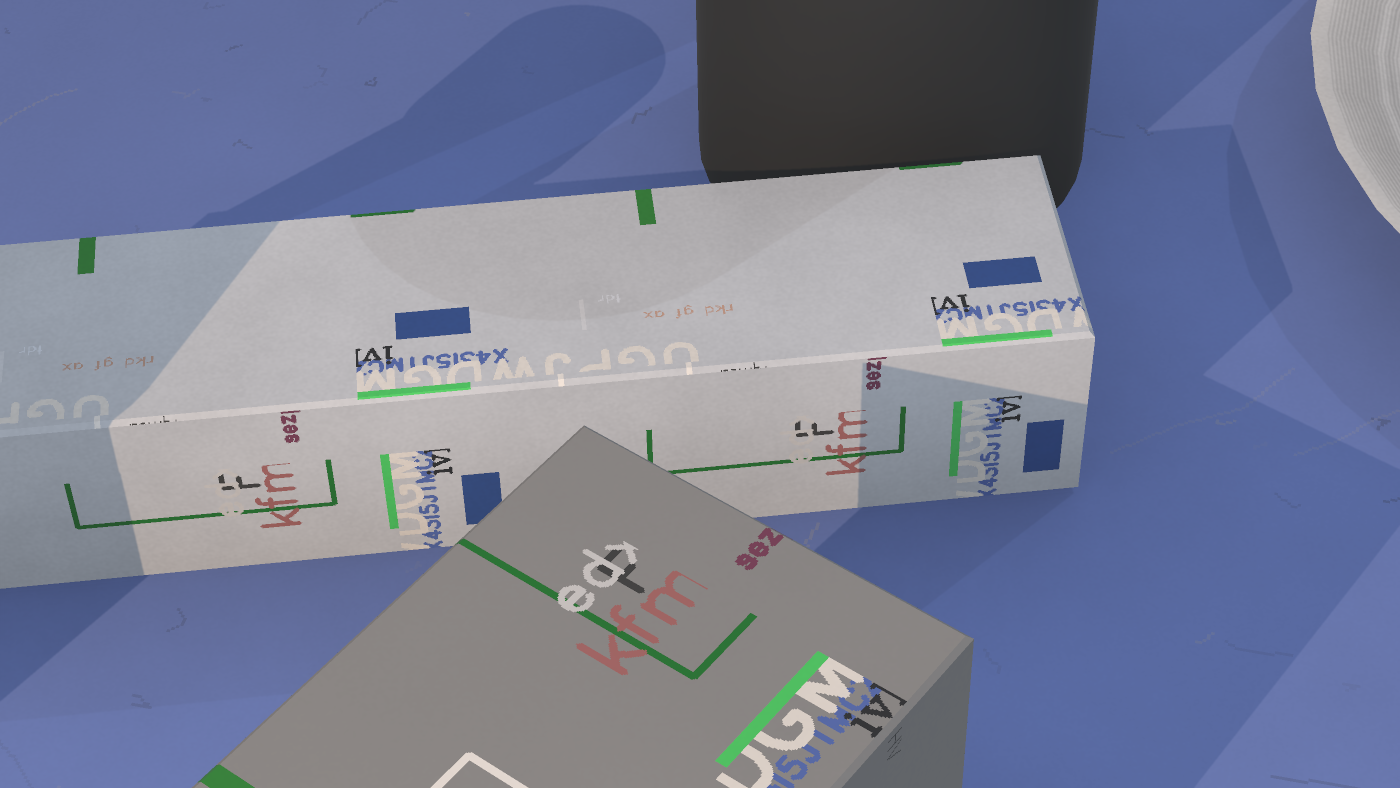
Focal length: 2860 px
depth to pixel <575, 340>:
45.5 cm
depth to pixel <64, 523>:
45.8 cm
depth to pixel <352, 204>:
53.4 cm
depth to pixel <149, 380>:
45.0 cm
